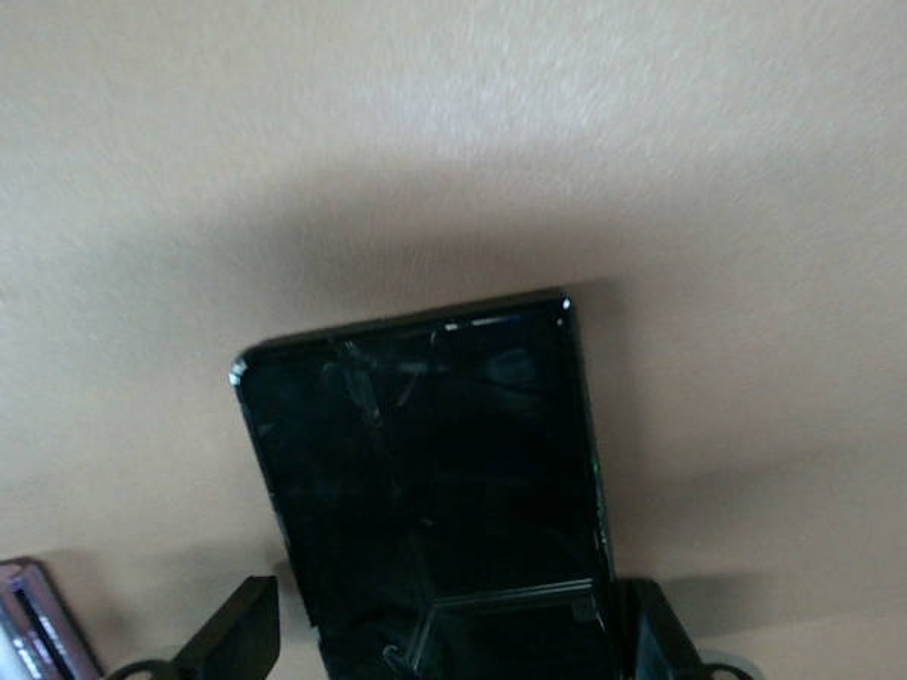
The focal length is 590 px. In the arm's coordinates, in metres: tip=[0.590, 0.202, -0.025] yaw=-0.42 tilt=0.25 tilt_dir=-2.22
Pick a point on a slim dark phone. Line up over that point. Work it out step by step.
Slim dark phone: at (441, 516)
Where the gripper would land: (453, 593)
Error right in the image ≈ 0.002 m
Error up in the image ≈ 0.042 m
Image right, in the arm's axes = (cos(yaw), sin(yaw)) = (cos(-0.42), sin(-0.42)) = (0.913, -0.408)
Image up, in the arm's axes = (-sin(yaw), cos(yaw)) = (0.408, 0.913)
Move = error right × image right + error up × image up = 0.002 × (0.913, -0.408) + 0.042 × (0.408, 0.913) = (0.019, 0.038) m
Target = tip + move = (0.590, 0.202) + (0.019, 0.038) = (0.609, 0.240) m
Length of the move = √(0.019² + 0.038²) = 0.042 m
Lined up before moving (within 0.02 m)? 0.042 ≥ 0.02, so no
